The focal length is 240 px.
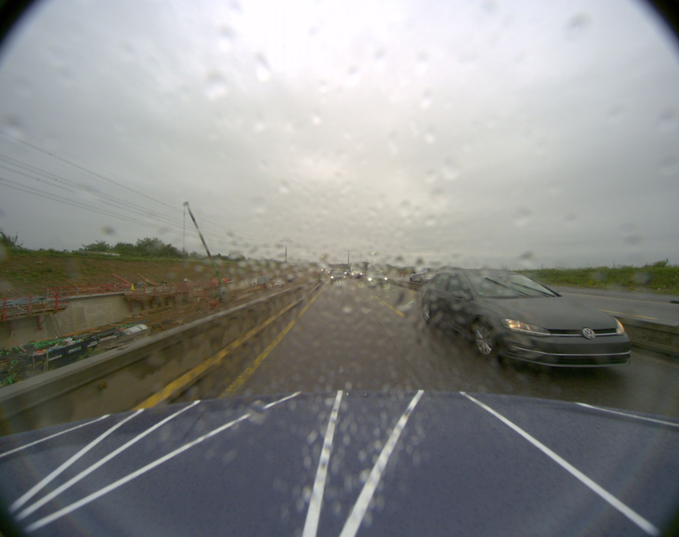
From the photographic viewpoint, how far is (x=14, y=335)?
23139 mm

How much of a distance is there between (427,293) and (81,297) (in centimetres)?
4155

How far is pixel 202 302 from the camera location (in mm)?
43860

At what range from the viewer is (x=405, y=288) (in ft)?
62.1

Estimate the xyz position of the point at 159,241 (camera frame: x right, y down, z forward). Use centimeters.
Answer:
(-6013, -995, 7920)

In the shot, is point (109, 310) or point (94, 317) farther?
point (109, 310)

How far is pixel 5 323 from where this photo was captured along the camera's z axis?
2287 centimetres

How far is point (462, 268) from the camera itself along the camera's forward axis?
44.1 metres

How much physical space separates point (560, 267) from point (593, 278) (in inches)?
336

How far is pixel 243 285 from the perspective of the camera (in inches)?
3093

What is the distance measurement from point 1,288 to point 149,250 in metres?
43.4

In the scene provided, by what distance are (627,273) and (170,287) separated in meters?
59.1

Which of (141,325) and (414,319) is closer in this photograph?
(414,319)

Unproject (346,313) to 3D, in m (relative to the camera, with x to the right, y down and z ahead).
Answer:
(0.23, 1.59, 8.88)

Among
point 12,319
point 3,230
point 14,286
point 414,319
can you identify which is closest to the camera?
point 414,319

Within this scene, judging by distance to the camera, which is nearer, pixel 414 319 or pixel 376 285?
pixel 414 319

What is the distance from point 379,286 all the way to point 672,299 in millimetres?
15758

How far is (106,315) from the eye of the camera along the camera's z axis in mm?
32179

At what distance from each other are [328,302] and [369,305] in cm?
244

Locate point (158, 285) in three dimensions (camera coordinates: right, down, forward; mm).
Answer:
(-34284, 2656, 44916)

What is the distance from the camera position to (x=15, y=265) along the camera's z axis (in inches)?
1184

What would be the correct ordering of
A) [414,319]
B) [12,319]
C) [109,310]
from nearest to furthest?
[414,319] < [12,319] < [109,310]

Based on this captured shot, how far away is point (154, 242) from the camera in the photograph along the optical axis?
7392cm
